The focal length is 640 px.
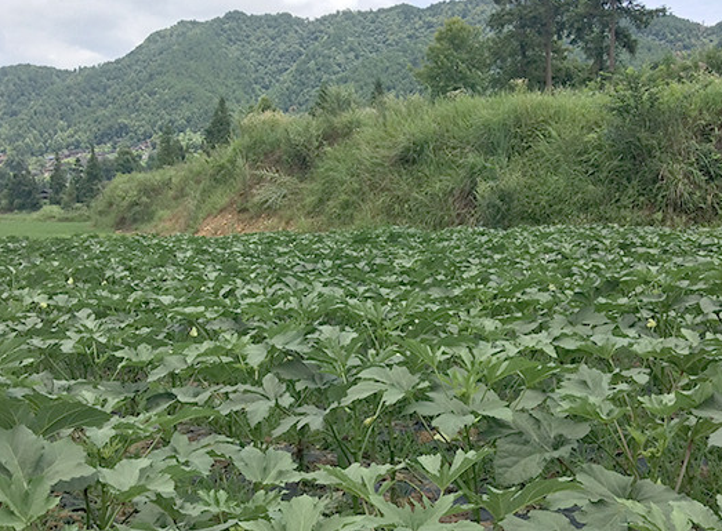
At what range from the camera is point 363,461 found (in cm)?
234

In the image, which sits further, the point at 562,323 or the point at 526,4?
the point at 526,4

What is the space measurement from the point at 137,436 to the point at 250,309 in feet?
4.82

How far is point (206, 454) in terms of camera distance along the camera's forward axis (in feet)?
5.03

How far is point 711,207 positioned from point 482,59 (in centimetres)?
3467

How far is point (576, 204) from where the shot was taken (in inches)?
514

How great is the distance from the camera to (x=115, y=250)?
313 inches

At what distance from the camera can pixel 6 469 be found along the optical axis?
122 centimetres

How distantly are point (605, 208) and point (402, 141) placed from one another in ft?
16.7

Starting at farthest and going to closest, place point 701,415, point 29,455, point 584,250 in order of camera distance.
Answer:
point 584,250 → point 701,415 → point 29,455

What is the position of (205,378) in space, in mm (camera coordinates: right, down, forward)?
(-607, 439, 2464)

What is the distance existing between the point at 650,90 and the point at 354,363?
12848mm

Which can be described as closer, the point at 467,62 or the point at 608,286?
the point at 608,286

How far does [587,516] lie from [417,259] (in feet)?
13.7

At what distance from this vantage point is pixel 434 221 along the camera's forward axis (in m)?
14.3

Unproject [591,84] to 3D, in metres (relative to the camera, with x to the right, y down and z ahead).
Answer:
(6.50, -5.13, 18.79)

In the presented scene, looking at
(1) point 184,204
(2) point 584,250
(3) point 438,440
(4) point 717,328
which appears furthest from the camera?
(1) point 184,204

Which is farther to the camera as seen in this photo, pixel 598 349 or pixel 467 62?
pixel 467 62

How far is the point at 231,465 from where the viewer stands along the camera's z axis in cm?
230

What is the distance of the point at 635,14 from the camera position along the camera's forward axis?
36.3 metres

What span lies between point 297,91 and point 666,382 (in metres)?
78.4

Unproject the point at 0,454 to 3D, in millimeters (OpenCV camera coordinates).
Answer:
(-698, 366, 1203)

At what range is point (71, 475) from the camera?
1.16 m
